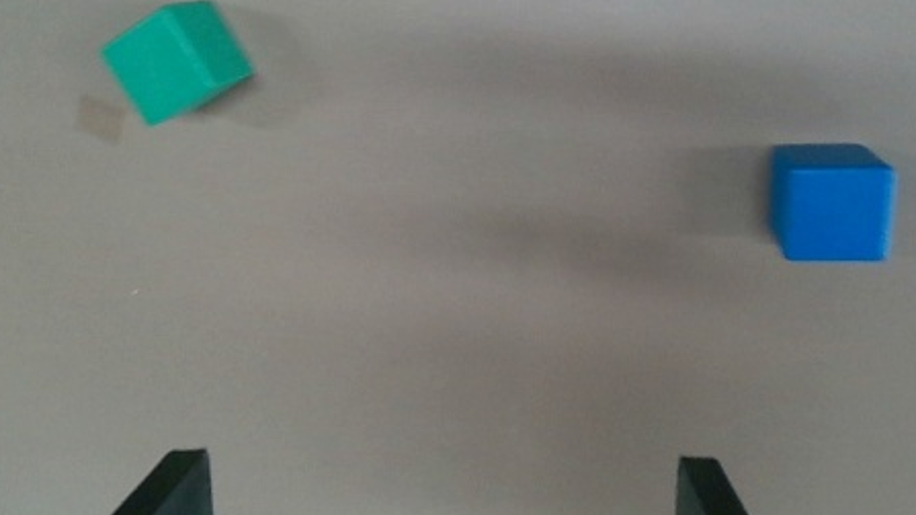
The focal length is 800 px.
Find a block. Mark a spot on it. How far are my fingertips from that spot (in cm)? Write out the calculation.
Where the fingertips would meet: at (451, 473), depth ≈ 16.4 cm
Block: at (177, 58), depth ≈ 41.6 cm
Forward = object depth − fingertip depth = 41.6 − 16.4 = 25.2 cm
Right of the fingertips ≈ -16.1 cm
Down from the fingertips ≈ -12.6 cm
Total distance = √(forward² + right² + down²) = √(25.2² + (-16.1)² + (-12.6)²) = 32.5 cm
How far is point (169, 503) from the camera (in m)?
0.130
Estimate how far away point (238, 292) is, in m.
0.510
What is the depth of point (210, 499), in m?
0.157
